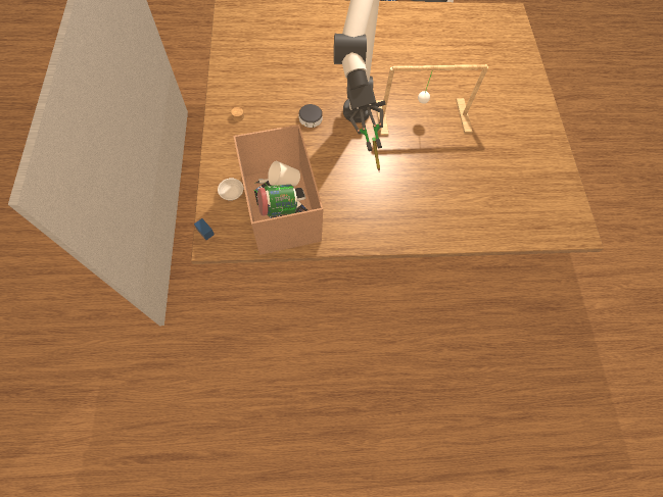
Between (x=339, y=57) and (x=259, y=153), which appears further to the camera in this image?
(x=259, y=153)

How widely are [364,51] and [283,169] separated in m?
0.404

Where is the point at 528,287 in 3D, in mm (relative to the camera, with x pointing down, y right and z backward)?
(191, 970, -2215)

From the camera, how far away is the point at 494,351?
2084mm

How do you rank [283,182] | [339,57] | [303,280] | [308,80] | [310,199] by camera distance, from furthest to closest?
[303,280]
[308,80]
[310,199]
[283,182]
[339,57]

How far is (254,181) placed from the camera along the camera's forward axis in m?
1.538

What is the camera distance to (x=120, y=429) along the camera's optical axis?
1903mm

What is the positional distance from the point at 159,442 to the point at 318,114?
1445 millimetres

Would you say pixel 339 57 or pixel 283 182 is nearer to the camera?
pixel 339 57

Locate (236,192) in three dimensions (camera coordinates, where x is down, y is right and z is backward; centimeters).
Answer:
(-18.8, -31.6, -151.6)

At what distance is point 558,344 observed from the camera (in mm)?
2109

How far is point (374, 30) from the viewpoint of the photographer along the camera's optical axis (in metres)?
1.350

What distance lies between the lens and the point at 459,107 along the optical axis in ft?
5.554

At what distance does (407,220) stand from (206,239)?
2.133 ft

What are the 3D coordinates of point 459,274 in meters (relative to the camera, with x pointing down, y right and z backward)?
(0.126, 0.630, -2.228)

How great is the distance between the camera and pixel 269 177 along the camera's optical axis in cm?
139.7

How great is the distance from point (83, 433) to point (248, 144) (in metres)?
1.392

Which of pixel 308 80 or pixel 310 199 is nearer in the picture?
pixel 310 199

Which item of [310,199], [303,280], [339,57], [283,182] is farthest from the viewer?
[303,280]

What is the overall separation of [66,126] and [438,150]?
117.2 centimetres

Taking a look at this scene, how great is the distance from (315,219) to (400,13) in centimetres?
114.6

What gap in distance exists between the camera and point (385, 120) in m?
1.651

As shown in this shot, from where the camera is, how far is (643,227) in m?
2.376
